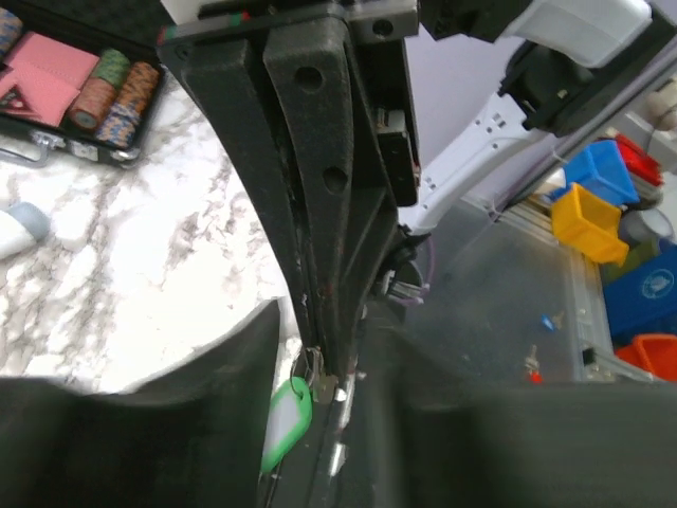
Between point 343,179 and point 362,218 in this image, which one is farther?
point 362,218

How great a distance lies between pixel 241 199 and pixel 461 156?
34.0cm

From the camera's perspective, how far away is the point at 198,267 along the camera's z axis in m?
0.56

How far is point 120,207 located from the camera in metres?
0.56

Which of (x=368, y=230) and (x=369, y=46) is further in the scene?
(x=368, y=230)

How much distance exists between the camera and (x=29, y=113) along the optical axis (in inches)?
21.36

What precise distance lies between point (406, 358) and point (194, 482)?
0.05 m

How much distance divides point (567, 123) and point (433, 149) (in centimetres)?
44.7

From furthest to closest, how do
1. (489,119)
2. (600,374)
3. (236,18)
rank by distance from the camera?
(600,374)
(489,119)
(236,18)

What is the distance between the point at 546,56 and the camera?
394mm

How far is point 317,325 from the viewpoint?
156 mm

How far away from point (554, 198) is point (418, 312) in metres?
0.56

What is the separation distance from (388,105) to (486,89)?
0.64m

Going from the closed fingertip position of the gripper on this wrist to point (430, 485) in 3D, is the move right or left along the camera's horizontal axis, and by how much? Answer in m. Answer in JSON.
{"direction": "right", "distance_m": 0.017}

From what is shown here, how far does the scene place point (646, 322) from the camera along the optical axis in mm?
1950

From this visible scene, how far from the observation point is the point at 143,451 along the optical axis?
48 millimetres

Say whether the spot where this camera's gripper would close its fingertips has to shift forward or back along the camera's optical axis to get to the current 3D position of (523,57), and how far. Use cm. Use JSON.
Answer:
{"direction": "forward", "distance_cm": 26.1}

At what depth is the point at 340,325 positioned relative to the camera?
159 mm

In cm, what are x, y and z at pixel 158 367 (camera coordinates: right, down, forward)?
(-21.3, 12.7, 48.0)

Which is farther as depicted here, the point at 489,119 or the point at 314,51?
the point at 489,119

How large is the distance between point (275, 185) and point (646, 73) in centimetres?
71.6

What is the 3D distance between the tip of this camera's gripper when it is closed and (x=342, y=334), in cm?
1.7

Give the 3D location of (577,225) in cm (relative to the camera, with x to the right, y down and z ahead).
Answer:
(51.6, -7.2, 90.0)

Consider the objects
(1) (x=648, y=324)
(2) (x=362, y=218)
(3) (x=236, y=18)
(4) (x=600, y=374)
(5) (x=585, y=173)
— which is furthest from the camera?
(1) (x=648, y=324)

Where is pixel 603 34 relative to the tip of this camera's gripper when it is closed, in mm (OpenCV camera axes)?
(210, -193, 169)

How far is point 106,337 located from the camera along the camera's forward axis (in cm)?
47.3

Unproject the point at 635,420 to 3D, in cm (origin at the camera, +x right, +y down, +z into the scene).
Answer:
(2.3, 1.2, 3.1)
